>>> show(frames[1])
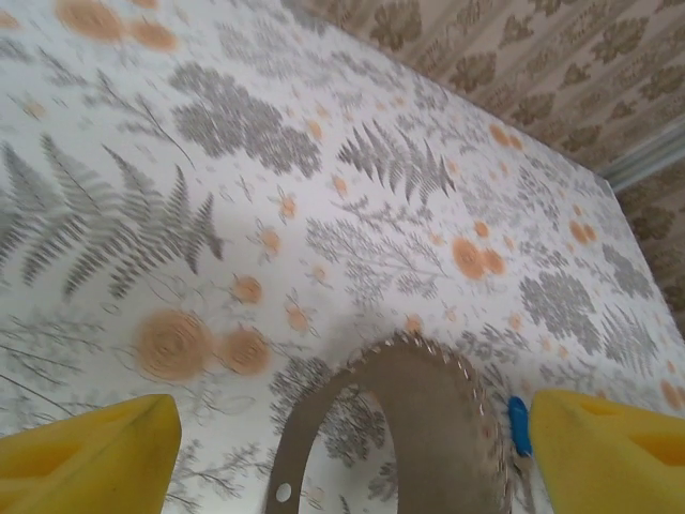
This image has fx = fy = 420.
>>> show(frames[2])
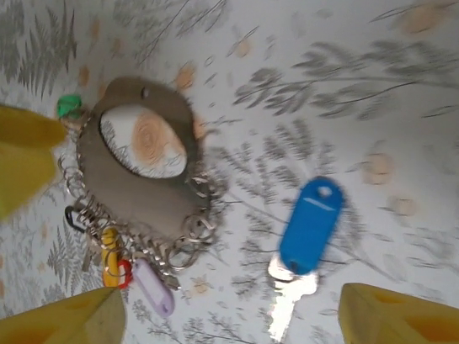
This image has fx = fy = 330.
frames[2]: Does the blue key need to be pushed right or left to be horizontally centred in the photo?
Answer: left
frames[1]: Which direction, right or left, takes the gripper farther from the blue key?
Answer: left
